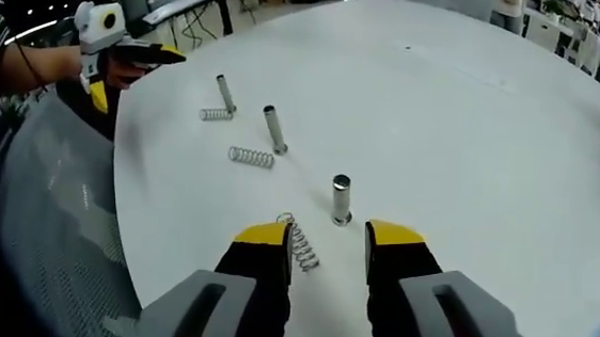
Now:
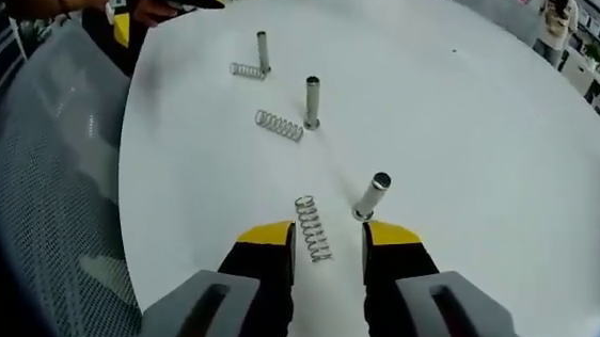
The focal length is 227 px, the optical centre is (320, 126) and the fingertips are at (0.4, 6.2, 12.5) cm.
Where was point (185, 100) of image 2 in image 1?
[165, 152]
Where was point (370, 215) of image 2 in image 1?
[350, 218]
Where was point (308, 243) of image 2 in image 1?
[295, 254]
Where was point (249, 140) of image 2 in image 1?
[226, 176]
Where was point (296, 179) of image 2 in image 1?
[274, 202]
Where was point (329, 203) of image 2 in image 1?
[310, 217]
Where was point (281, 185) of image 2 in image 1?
[261, 210]
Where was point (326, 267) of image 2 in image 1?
[316, 274]
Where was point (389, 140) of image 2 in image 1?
[354, 148]
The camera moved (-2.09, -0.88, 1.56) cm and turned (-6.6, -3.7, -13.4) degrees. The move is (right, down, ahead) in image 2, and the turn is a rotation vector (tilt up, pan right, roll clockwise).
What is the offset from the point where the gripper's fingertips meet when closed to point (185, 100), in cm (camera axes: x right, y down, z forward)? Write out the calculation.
Same point in image 1: (165, 152)
Lens distortion: too large to triangulate
Depth ≈ 25.3 cm
Right of the camera ≈ -17.4 cm
Down from the camera ≈ -3.3 cm
From the fingertips = (right, down, depth) − fingertips = (-17.4, -3.3, 25.3) − (0.4, 6.2, 12.5) = (-17.8, -9.5, 12.8) cm
If I closed now, would that point be between the fingertips? no
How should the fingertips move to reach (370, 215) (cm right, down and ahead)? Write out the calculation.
Same point in image 1: (350, 218)
Lens distortion: too large to triangulate
Depth ≈ 17.0 cm
Right of the camera ≈ 4.1 cm
Down from the camera ≈ 7.3 cm
From the fingertips = (right, down, depth) − fingertips = (4.1, 7.3, 17.0) − (0.4, 6.2, 12.5) = (3.7, 1.1, 4.5) cm
If I closed now, would that point be between the fingertips? no
